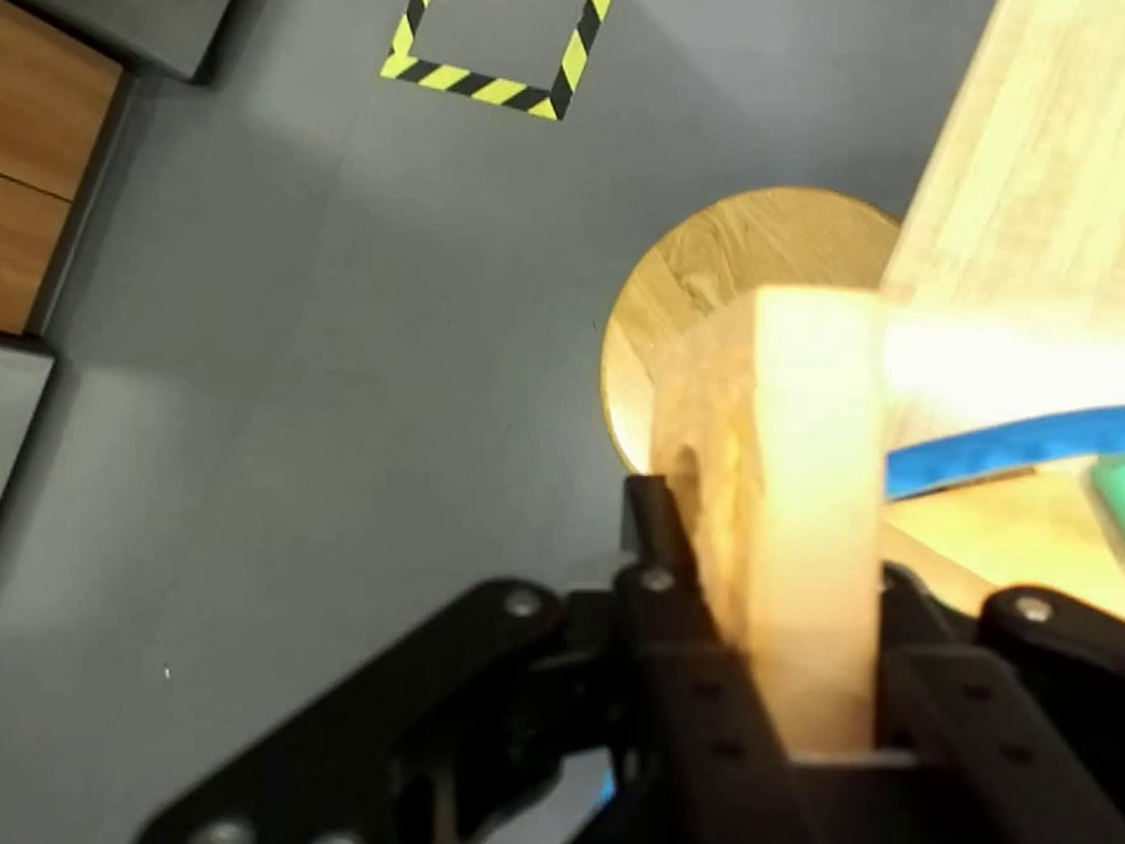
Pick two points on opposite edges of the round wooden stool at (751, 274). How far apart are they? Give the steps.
True size ≈ 30.3 cm
Edges: (602, 394), (848, 197)
Size in pixels = √((848 − 602)² + (394 − 197)²) = 315 px
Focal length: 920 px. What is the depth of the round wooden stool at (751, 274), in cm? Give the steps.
Depth = focal length × true size ÷ size in pixels = 920 × 30.3 ÷ 315 = 88.5 cm
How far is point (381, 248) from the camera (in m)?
1.959
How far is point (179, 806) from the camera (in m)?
0.084
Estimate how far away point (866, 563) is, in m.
0.115
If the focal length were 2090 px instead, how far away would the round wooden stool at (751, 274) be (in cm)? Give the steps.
Depth = focal length × true size ÷ size in pixels = 2090 × 30.3 ÷ 315 = 201.0 cm
